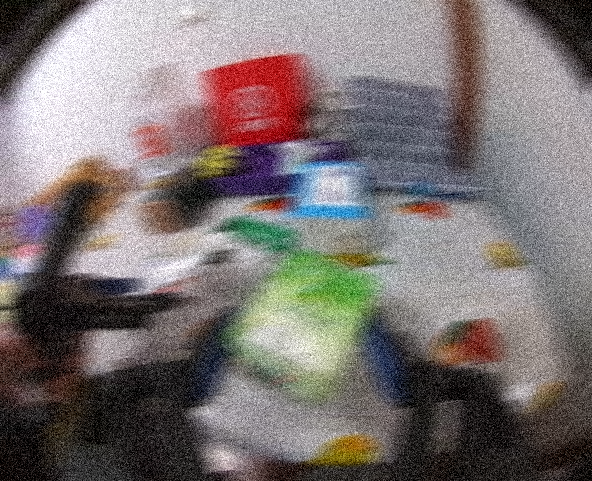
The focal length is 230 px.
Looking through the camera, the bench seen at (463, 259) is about 0.25 metres away.
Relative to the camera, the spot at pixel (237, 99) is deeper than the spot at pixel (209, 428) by 0.33 metres.
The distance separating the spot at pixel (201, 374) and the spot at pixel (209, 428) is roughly 0.14 metres.
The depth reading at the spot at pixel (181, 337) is 0.20 metres.
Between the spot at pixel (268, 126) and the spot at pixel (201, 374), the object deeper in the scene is the spot at pixel (268, 126).
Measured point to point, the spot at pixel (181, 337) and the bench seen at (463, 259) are 0.36 metres apart.
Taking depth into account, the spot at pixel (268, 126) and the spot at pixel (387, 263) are 0.45 metres apart.
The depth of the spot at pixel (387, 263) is 0.26 metres.
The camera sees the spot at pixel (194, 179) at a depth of 0.37 metres.
